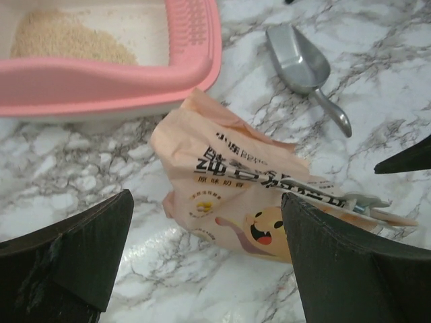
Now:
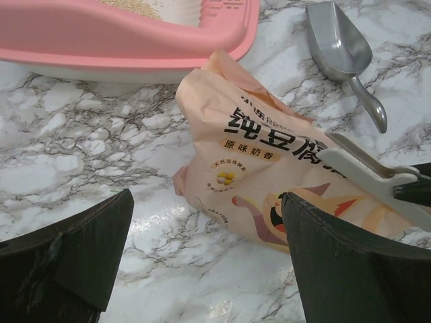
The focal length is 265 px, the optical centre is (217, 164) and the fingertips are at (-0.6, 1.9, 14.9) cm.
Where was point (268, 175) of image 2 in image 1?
[242, 199]
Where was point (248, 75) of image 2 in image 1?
[224, 109]
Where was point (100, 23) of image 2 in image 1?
[79, 75]
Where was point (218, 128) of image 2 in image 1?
[188, 170]
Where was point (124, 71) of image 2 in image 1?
[106, 112]
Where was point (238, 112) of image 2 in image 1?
[208, 153]
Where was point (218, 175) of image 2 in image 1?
[197, 205]
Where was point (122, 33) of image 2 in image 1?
[100, 81]
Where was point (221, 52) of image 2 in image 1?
[196, 91]
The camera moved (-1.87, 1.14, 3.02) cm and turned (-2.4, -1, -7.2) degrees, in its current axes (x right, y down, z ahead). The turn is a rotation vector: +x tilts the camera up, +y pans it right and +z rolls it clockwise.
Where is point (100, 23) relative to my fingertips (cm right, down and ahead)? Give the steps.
Same point in image 1: (79, 75)
Lens distortion: small
Corrected for the turn = (79, 75) rotated by (2.4, 1, 7.2) degrees = (96, 47)
Disparity in y = 47 − 23 = 24 px
Pixels from centre = 47 − 164 = -117 px
Depth = (focal length × move down − pixels from centre × move ahead) ÷ disparity = (265 × 1.14 − (-117) × 3.02) ÷ 24 = (302.1 − (-353.34)) ÷ 24 = 655.44 ÷ 24 = 27.3 cm
Right of the camera ≈ -12.3 cm
Down from the camera ≈ -14.8 cm
From the fingertips = (right, down, depth) − fingertips = (-12.3, -14.8, 27.3) − (-0.6, 1.9, 14.9) = (-11.7, -16.7, 12.4) cm
Would closing now pinch that exact spot? no
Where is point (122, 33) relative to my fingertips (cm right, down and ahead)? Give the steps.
Same point in image 1: (100, 81)
Lens distortion: small
Corrected for the turn = (100, 81) rotated by (2.4, 1, 7.2) degrees = (116, 55)
Disparity in y = 55 − 33 = 22 px
Pixels from centre = 55 − 164 = -109 px
Depth = (focal length × move down − pixels from centre × move ahead) ÷ disparity = (265 × 1.14 − (-109) × 3.02) ÷ 22 = (302.1 − (-329.18)) ÷ 22 = 631.28 ÷ 22 = 28.7 cm
Right of the camera ≈ -10.4 cm
Down from the camera ≈ -14.4 cm
From the fingertips = (right, down, depth) − fingertips = (-10.4, -14.4, 28.7) − (-0.6, 1.9, 14.9) = (-9.8, -16.3, 13.8) cm
Would closing now pinch that exact spot? no
